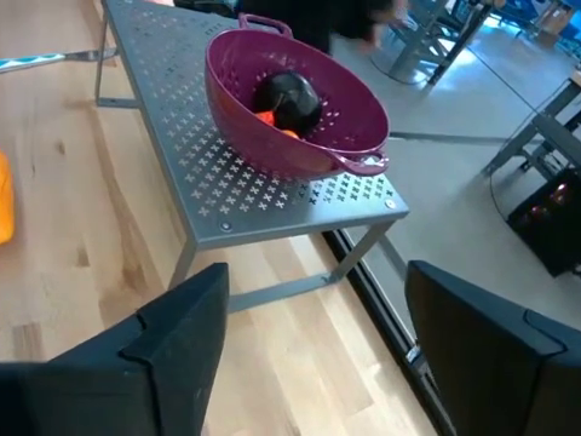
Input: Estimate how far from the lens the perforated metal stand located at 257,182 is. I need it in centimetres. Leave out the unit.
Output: 31.4
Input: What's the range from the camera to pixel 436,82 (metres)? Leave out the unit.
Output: 3.590
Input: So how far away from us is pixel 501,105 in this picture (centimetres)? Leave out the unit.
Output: 392.5
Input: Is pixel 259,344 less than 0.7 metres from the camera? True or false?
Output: true
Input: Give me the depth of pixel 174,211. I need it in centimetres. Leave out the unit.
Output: 43.5
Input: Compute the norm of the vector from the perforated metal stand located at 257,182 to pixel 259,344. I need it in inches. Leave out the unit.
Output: 6.4
